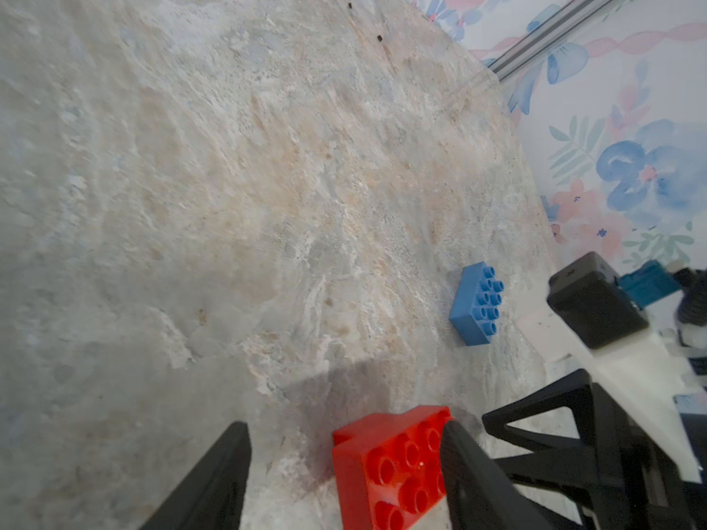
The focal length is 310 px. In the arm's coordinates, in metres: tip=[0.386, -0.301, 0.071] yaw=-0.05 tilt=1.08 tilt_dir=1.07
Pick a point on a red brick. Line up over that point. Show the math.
Red brick: pixel (395, 465)
Going straight down, the gripper lands at: (262, 427)
Error right in the picture: about 0.042 m
Error up in the picture: about -0.013 m
Picture right, in the arm's axes = (cos(yaw), sin(yaw)) = (cos(-0.05), sin(-0.05)) = (0.999, -0.050)
Picture up, in the arm's axes = (-sin(yaw), cos(yaw)) = (0.050, 0.999)
Move = error right * picture right + error up * picture up = 0.042 * (0.999, -0.050) + (-0.013) * (0.050, 0.999) = (0.041, -0.015) m
New position = tip + move = (0.386, -0.301) + (0.041, -0.015) = (0.427, -0.316) m
Distance to move = sqrt(0.041^2 + (-0.015)^2) = 0.044 m
Lined up already (within 0.02 m)? 0.044 >= 0.02, so no
